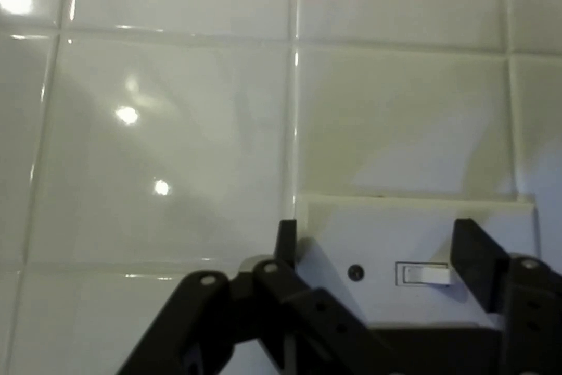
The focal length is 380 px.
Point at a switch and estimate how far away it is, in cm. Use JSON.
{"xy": [426, 274], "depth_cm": 16.9}
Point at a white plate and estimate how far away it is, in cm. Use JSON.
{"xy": [384, 229], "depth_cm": 17.4}
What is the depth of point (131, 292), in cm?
16.8
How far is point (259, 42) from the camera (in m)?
0.191
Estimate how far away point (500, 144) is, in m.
0.189
